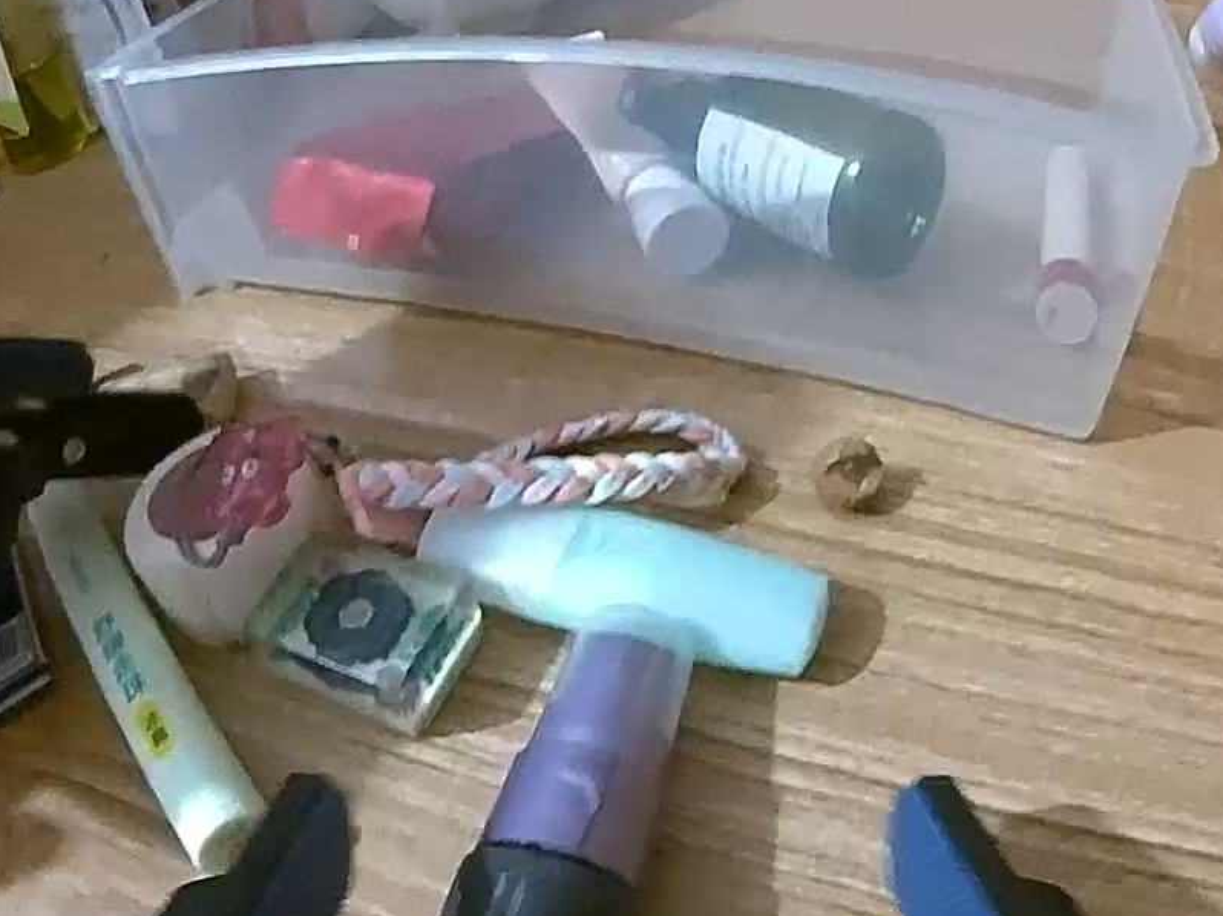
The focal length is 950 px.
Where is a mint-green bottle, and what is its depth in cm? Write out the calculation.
Position in the image: (633, 590)
Opposite edges: (424, 530), (825, 626)
Size in the image = √((825 - 424)² + (626 - 530)²) = 412 px
Real size ≈ 7.1 cm
Distance = focal length × real size / size in the image = 950 × 7.1 / 412 = 16.4 cm
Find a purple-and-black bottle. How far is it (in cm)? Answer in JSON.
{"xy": [541, 889], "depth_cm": 11.2}
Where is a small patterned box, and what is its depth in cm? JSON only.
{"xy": [368, 631], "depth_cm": 15.6}
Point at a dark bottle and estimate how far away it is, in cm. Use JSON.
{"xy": [802, 161], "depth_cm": 16.1}
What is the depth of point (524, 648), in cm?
16.6
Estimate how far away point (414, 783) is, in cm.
15.0
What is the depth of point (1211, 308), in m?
0.212
